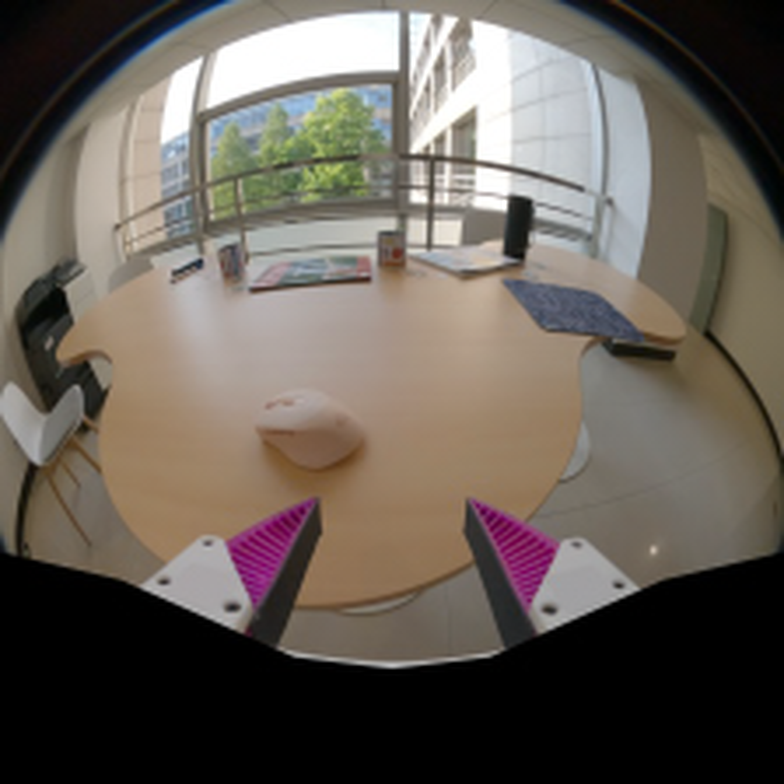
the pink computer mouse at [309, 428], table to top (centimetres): 4
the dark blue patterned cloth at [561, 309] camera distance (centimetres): 54
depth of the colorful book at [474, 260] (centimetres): 73
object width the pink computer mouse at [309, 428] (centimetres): 6
